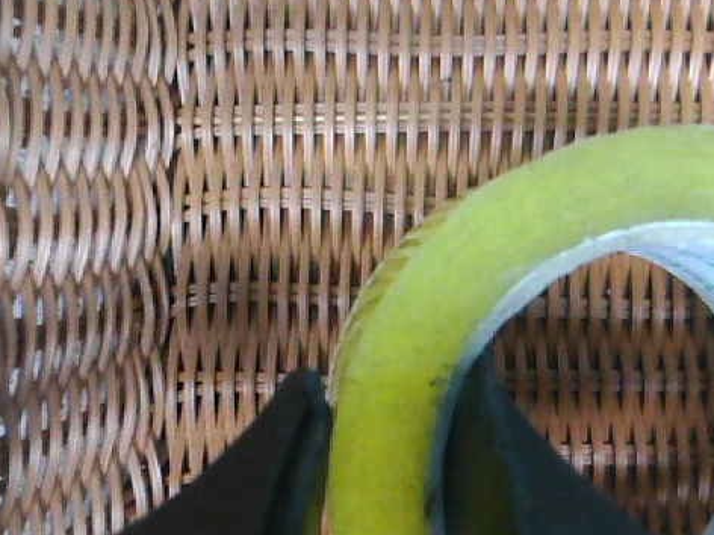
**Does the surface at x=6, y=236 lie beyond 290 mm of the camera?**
no

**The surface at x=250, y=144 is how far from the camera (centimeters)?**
Roughly 19 cm from the viewpoint.

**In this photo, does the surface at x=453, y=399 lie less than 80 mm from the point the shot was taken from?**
no

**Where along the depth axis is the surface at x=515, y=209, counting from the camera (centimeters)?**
The depth is 10 cm.

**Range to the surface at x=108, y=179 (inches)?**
The camera is 7 in from the surface at x=108, y=179.

